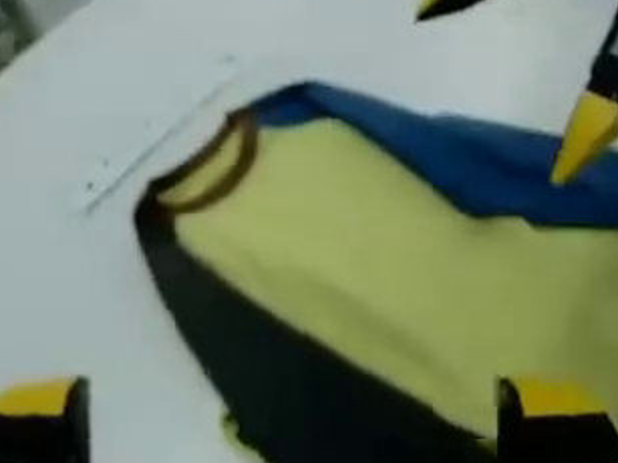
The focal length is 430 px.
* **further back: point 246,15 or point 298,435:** point 246,15
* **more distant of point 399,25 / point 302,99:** point 399,25
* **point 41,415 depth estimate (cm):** 8.0
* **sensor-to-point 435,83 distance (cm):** 41.0
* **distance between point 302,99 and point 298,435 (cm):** 31.2
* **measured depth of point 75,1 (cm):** 172.2
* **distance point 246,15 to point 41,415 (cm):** 60.6
